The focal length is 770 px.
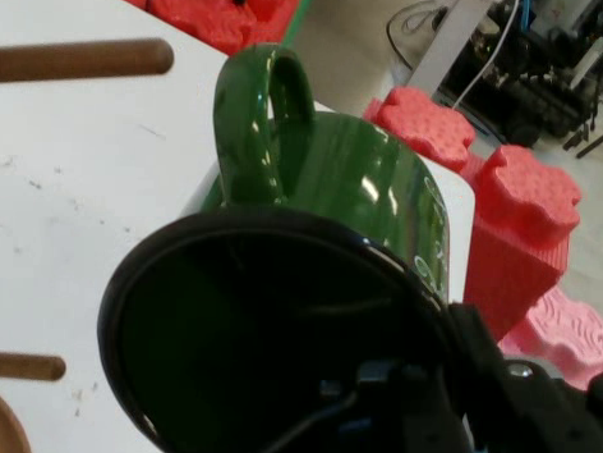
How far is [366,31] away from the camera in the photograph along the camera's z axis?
219.6 centimetres

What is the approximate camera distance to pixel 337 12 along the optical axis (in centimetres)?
221.5

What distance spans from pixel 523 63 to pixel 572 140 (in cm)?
32.6

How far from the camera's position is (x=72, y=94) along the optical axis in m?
0.66

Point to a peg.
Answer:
[49,60]

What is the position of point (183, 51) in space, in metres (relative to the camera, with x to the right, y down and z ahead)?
(-0.117, -0.173, 0.764)

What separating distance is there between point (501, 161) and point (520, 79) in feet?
3.81

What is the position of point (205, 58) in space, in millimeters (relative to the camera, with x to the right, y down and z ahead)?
(-96, -168, 771)

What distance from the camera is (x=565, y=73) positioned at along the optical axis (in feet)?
6.93

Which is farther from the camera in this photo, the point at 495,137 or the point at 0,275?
the point at 495,137

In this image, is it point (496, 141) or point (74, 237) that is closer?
point (74, 237)

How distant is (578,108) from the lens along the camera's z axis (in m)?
2.09

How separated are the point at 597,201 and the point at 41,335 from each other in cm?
193.8

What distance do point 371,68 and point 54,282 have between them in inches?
65.10

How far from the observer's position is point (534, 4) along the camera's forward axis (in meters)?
2.18

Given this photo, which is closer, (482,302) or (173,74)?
(173,74)

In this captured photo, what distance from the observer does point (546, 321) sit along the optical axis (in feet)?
3.39

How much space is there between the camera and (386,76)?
6.765ft
